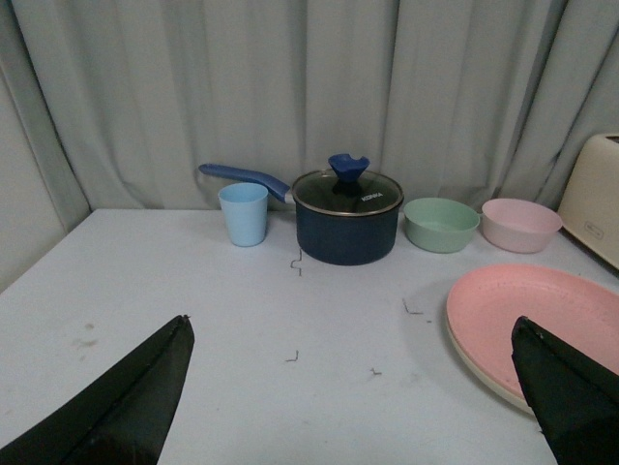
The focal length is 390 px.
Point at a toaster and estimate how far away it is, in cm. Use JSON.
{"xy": [590, 202], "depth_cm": 59.3}
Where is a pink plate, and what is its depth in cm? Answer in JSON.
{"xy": [486, 300], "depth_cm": 48.4}
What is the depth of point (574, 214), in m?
0.63
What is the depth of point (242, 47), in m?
0.54
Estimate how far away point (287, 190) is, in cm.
62.7
